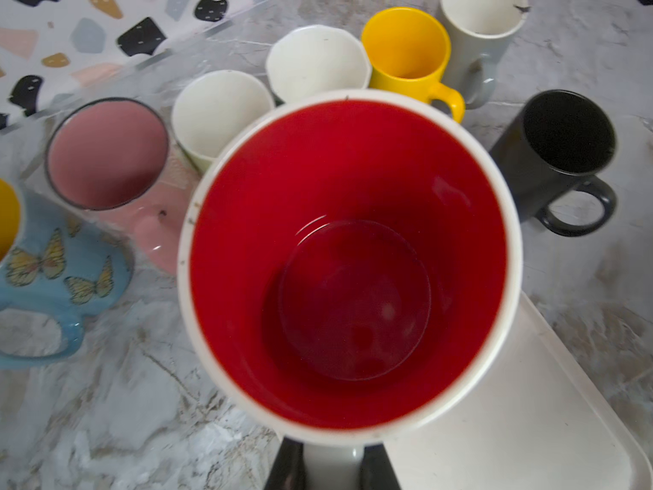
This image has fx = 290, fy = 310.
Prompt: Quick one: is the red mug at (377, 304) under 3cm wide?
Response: No.

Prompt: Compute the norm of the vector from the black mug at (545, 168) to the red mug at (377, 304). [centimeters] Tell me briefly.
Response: Around 21.0cm, point to point.

